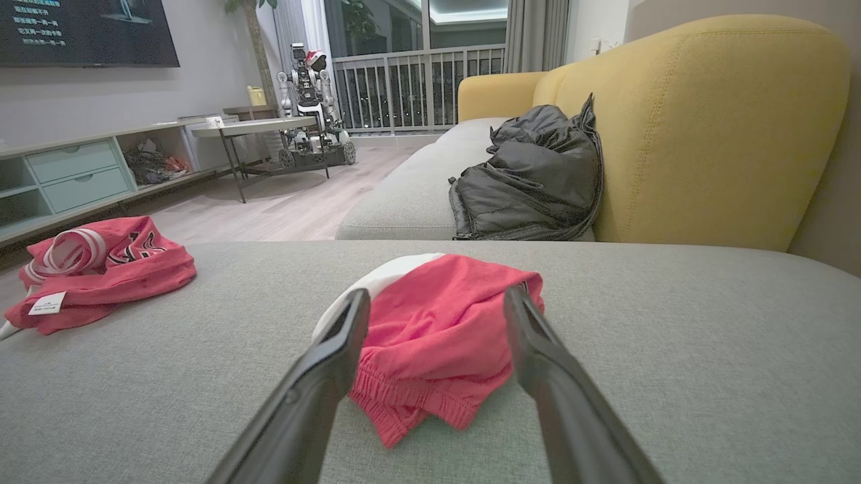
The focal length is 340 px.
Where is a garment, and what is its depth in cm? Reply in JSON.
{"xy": [109, 261], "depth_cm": 39.1}
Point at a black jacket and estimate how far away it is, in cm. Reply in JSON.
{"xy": [525, 197], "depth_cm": 61.4}
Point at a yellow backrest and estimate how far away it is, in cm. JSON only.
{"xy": [722, 91], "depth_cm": 47.5}
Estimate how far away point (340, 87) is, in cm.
388.7
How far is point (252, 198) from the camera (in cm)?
221.0
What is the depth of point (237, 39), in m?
2.998
